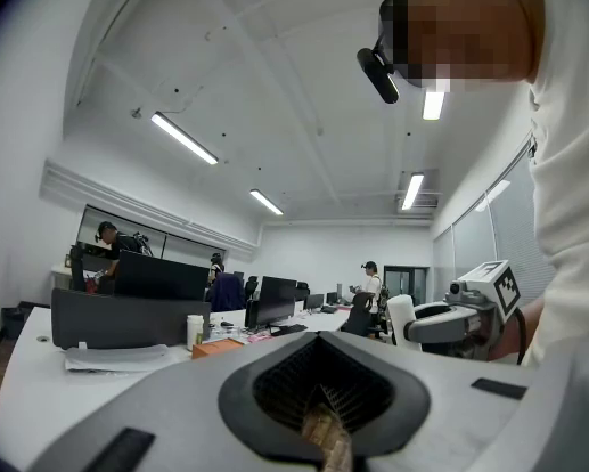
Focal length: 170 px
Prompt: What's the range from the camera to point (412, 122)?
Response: 2.09 m

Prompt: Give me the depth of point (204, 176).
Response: 4.07 m

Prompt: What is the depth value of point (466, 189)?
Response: 1.79 m

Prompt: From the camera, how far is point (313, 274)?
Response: 4.58 m

